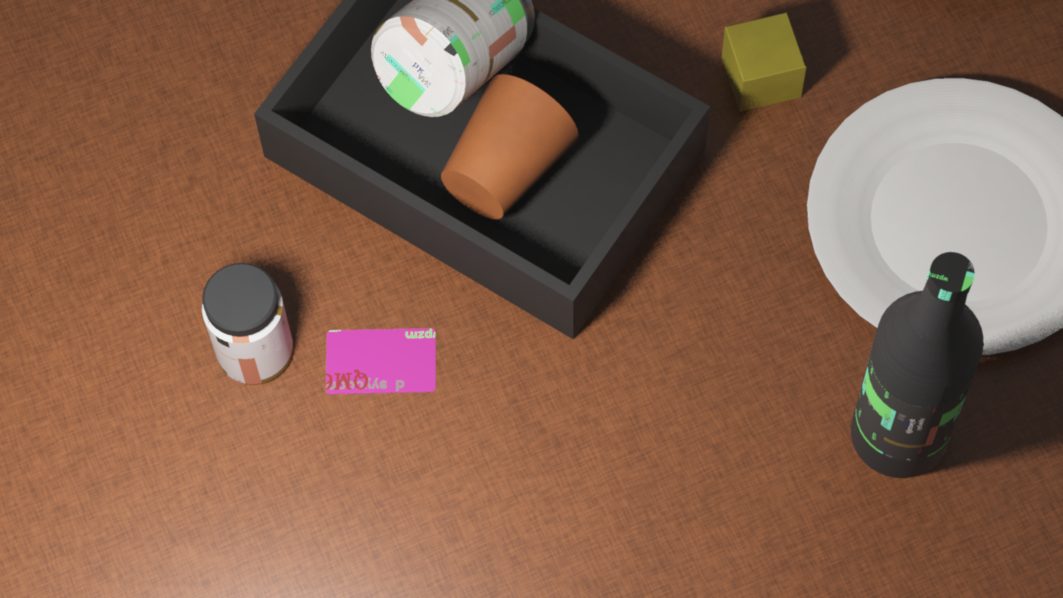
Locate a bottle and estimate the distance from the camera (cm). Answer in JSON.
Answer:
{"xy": [919, 372], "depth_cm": 179.5}

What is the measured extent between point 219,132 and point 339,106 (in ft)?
0.33

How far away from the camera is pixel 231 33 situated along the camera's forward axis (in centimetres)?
214.1

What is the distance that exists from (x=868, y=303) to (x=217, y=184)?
0.53 metres

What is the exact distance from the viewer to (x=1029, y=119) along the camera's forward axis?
2.08m

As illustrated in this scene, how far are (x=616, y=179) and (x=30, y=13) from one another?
0.52 meters

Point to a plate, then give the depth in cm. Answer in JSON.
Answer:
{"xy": [944, 197], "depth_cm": 206.5}

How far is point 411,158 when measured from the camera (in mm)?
2088

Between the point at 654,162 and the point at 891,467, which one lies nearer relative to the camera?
the point at 891,467

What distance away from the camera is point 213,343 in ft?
6.44

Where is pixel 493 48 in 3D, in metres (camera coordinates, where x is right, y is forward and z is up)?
(-0.030, 1.997, 0.195)

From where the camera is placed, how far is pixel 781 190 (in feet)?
6.81

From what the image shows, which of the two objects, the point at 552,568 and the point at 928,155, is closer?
the point at 552,568

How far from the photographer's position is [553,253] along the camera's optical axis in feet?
6.73

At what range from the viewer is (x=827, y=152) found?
6.783 ft

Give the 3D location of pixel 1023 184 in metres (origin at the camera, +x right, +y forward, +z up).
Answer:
(0.398, 2.069, 0.093)

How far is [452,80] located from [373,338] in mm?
218

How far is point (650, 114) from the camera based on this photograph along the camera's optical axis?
2072 mm
